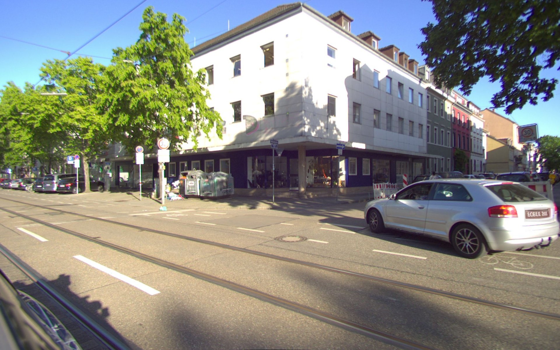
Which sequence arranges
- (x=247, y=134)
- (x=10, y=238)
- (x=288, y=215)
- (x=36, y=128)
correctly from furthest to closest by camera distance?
(x=36, y=128) > (x=247, y=134) > (x=288, y=215) > (x=10, y=238)

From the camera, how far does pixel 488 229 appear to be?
16.1ft

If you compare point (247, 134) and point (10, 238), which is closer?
point (10, 238)

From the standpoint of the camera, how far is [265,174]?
19411 mm

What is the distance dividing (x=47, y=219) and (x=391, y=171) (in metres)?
24.3

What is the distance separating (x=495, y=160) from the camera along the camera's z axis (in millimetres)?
75856

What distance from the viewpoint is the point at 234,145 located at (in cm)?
2119

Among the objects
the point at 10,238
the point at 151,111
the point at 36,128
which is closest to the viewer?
the point at 10,238

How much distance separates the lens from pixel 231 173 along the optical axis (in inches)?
850

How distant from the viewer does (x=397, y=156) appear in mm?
25900

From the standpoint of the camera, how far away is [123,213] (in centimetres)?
1271

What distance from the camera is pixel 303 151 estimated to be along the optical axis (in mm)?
17641

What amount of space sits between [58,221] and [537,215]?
1321cm

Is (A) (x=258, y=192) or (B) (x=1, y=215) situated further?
(A) (x=258, y=192)

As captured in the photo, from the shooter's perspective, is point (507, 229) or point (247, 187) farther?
point (247, 187)

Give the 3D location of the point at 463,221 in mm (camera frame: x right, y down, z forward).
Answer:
(3436, 845, 5320)

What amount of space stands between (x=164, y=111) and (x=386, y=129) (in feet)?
60.0

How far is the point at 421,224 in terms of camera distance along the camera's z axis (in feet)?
20.2

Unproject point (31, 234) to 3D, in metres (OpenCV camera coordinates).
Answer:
(-6.51, 1.57, 7.75)

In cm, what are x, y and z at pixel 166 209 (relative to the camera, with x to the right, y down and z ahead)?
(-526, 168, 1399)

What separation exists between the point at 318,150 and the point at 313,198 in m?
3.69

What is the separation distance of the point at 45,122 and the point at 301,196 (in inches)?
865

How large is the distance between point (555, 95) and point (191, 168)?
22.4 m
